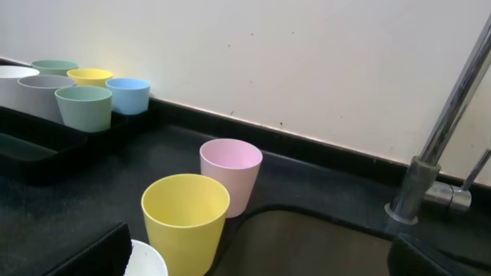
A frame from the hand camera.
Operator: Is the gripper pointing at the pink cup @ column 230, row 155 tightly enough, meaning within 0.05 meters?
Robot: No
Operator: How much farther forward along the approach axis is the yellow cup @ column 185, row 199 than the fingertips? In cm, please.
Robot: Estimated 14.9 centimeters.
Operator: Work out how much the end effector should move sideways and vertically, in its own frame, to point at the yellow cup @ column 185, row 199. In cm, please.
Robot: The gripper should go 8.2 centimeters left and 10.7 centimeters down.
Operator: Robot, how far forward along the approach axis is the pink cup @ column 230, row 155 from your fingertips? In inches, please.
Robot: I'd say 9.4 inches.
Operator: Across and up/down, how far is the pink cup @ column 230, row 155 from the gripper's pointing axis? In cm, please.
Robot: To center the pink cup @ column 230, row 155 on the tool axis, the gripper moves 4.3 centimeters left and 10.5 centimeters down.
